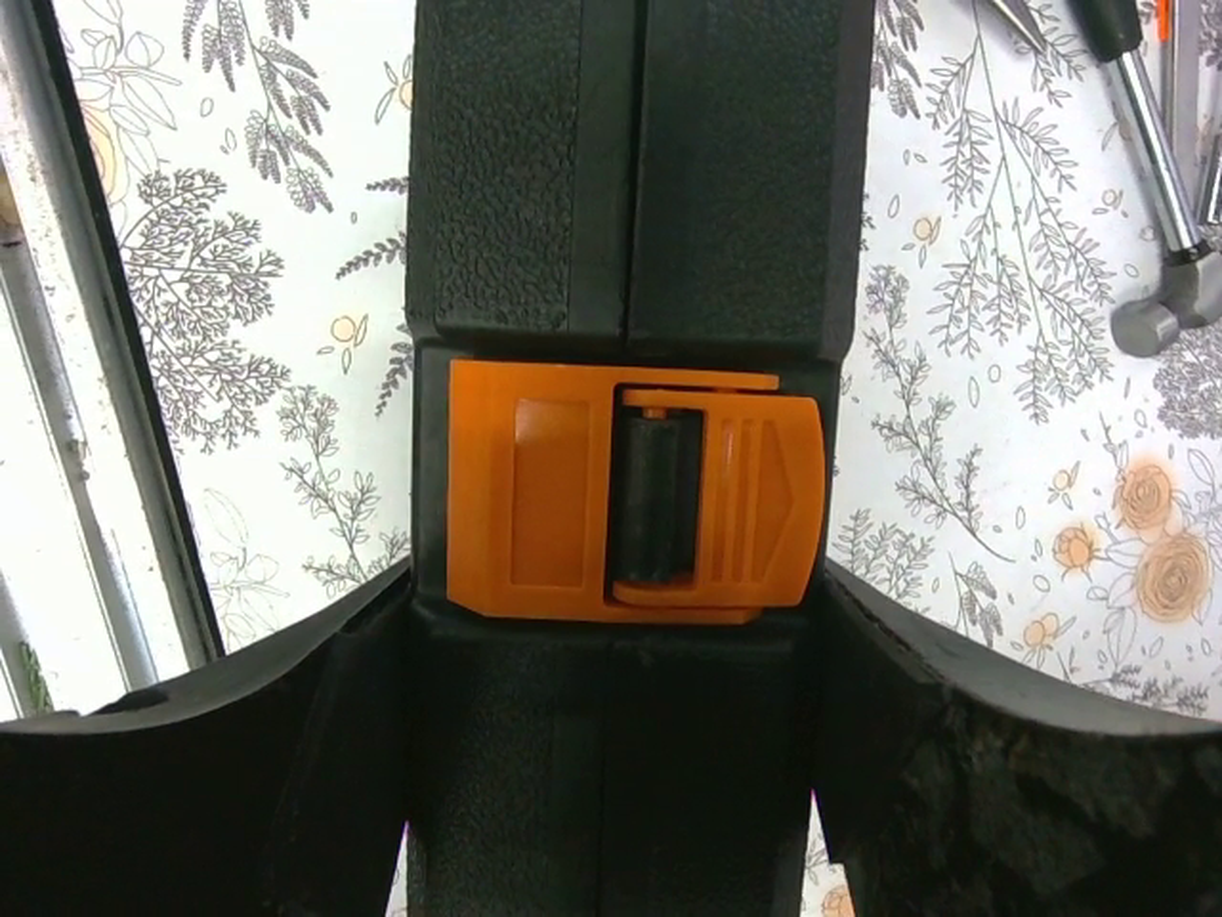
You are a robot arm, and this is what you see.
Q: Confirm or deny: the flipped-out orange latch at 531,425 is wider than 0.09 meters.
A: nope
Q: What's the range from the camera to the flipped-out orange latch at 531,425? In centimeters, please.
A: 10.6 centimeters
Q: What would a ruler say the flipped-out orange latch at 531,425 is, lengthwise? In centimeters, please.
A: 5.4 centimeters
